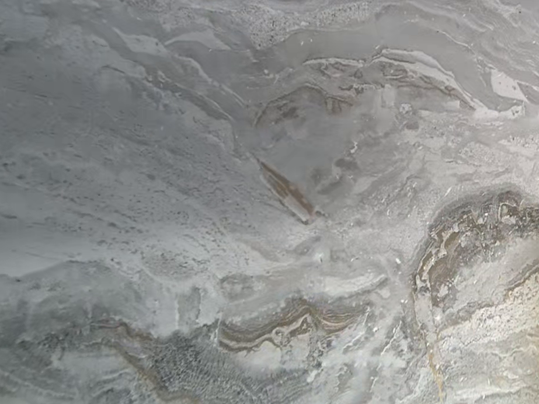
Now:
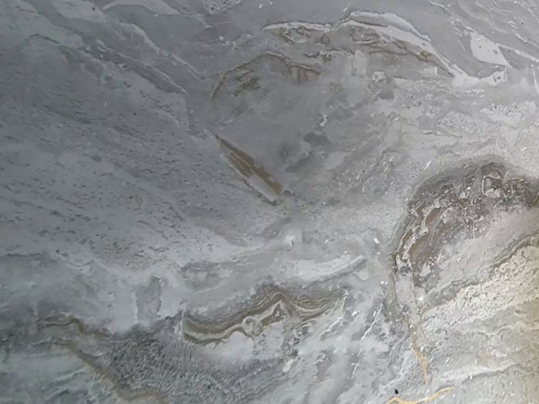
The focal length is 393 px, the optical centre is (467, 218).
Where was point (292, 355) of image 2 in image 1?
[316, 367]
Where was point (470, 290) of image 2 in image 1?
[485, 312]
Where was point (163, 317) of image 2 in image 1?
[201, 324]
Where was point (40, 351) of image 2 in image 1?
[90, 351]
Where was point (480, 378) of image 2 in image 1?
[493, 398]
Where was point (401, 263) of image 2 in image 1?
[420, 283]
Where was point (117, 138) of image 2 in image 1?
[170, 159]
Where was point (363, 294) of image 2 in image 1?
[384, 311]
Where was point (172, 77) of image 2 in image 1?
[221, 105]
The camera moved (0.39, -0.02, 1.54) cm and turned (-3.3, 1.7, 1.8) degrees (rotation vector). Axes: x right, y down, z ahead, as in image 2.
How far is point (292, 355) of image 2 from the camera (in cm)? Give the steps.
Same point in image 1: (316, 367)
Lens distortion: small, but non-square pixels can throw off triangulation
Depth by eye ≈ 23.0 cm
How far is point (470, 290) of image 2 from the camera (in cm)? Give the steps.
Same point in image 1: (485, 312)
Lens distortion: small, but non-square pixels can throw off triangulation
Depth by eye ≈ 26.9 cm
